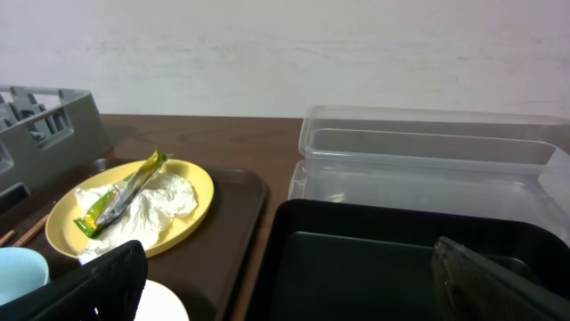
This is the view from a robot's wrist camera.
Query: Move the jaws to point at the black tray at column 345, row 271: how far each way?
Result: 61 mm to the right and 147 mm down
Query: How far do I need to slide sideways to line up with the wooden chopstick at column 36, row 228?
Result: 284 mm to the left
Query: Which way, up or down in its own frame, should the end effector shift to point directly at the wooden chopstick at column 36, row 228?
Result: down
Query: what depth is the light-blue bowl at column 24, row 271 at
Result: 244 mm
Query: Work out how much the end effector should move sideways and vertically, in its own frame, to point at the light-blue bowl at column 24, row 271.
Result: 220 mm to the left and 117 mm down
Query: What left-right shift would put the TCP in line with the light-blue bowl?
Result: 220 mm to the left
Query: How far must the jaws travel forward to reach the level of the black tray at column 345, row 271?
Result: 141 mm
